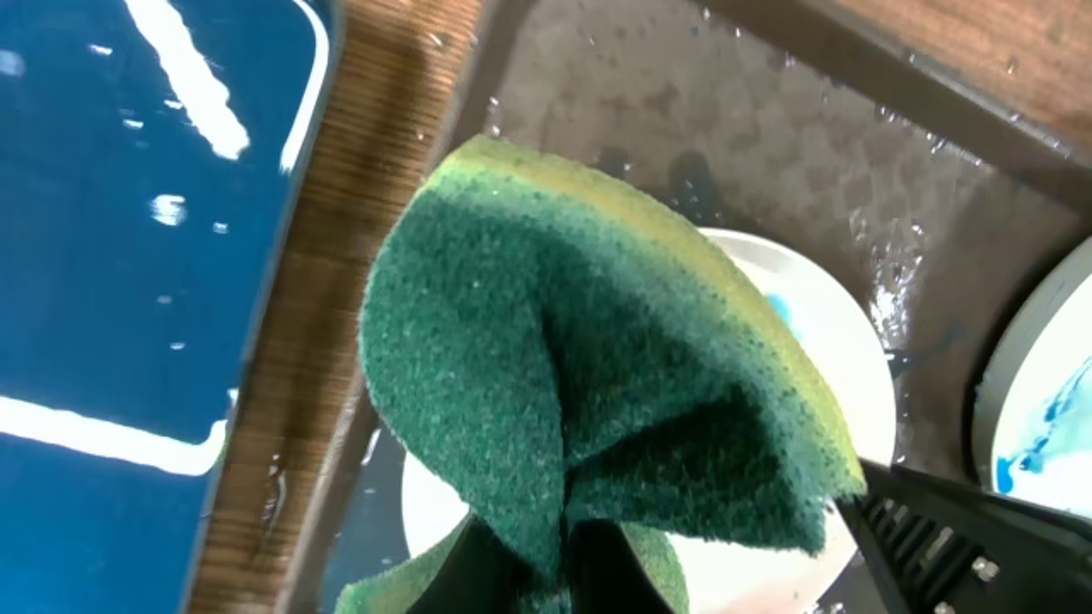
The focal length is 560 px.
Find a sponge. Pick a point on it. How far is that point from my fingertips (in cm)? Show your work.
Where the fingertips would meet: at (541, 504), depth ≈ 9.5 cm
Sponge: at (598, 384), depth ≈ 7.4 cm
Forward = object depth - fingertip depth = 7.4 - 9.5 = -2.1 cm
Right of the fingertips ≈ 0.8 cm
Down from the fingertips ≈ -2.4 cm
Distance = sqrt(forward^2 + right^2 + down^2) = sqrt((-2.1)^2 + 0.8^2 + (-2.4)^2) = 3.3 cm
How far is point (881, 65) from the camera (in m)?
0.188
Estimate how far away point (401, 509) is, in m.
0.204
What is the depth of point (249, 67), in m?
0.160
